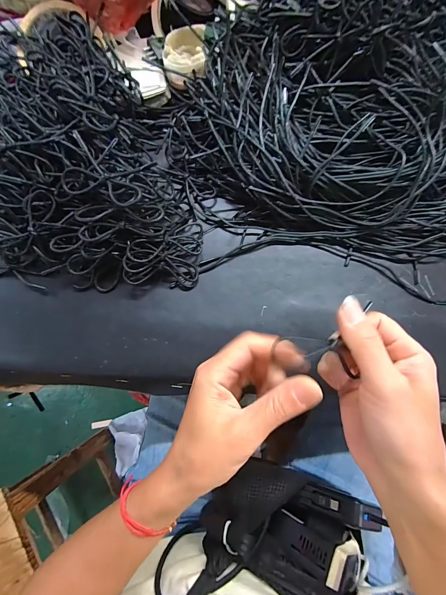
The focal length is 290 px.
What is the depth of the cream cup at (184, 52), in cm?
30.1
